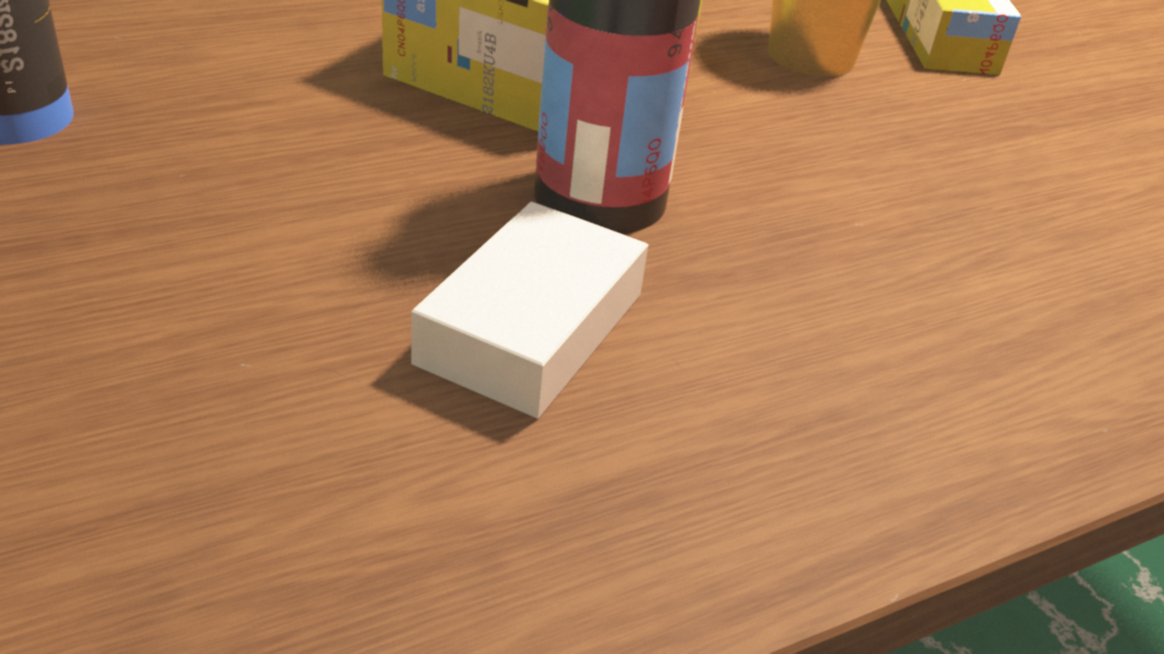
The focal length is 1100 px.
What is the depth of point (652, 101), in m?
0.460
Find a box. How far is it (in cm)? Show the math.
Location: (528, 308)
Endpoints: (471, 256), (590, 354)
Apparent size = sqrt((590 - 471)**2 + (354 - 256)**2) = 154 px
Actual size ~ 6.0 cm
Depth = focal length * actual size / apparent size = 1100 * 6.0 / 154 = 42.9 cm
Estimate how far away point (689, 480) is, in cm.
38.6
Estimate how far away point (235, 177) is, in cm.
50.7
